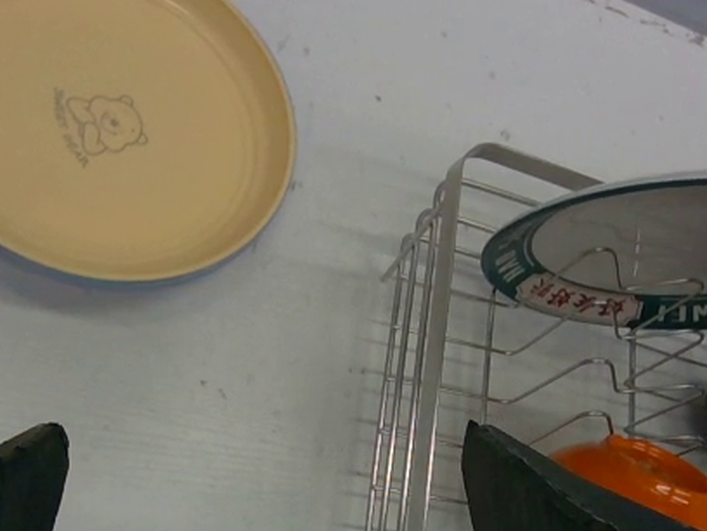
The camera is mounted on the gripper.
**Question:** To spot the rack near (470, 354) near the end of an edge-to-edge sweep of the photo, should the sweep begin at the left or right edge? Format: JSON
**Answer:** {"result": "left"}

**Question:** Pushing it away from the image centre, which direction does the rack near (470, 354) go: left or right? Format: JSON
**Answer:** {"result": "right"}

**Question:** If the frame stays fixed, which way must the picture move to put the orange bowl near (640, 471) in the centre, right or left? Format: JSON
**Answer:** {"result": "left"}

